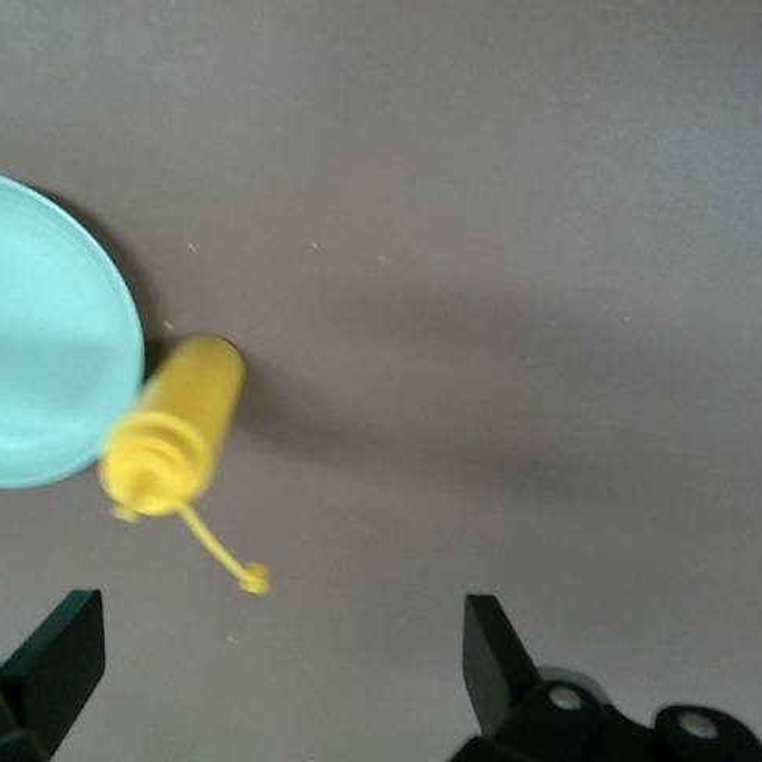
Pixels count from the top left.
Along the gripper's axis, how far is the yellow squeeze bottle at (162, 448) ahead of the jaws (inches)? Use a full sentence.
Along the tool axis, the yellow squeeze bottle at (162, 448) sits beyond the tool tip by 3.9in.
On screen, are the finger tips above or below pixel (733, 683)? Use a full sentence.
In the picture, the finger tips are above pixel (733, 683).
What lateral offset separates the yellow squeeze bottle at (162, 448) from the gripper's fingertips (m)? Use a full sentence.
Lining my fingers up with the yellow squeeze bottle at (162, 448) takes a sideways move of 0.060m to the left.
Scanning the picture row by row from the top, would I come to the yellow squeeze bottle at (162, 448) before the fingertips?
Yes.
